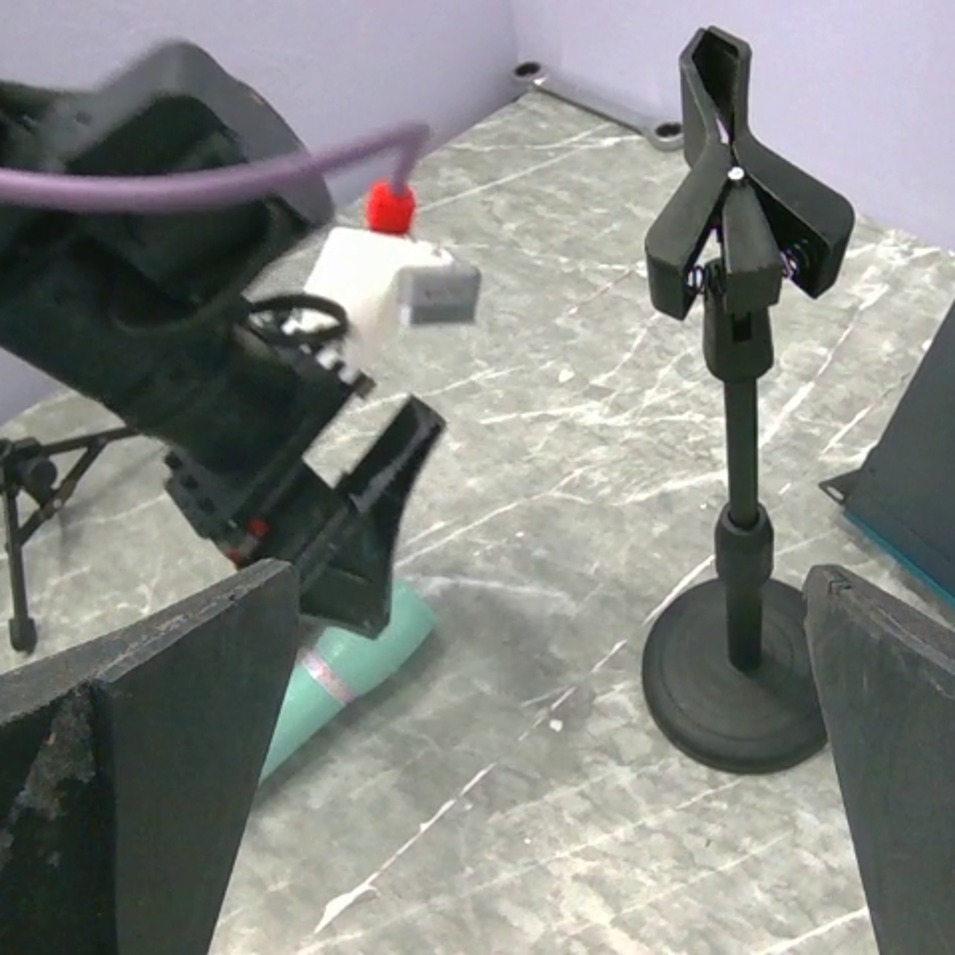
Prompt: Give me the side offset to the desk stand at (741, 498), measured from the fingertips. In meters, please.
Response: right 0.067

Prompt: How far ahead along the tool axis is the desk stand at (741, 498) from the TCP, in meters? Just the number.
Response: 0.126

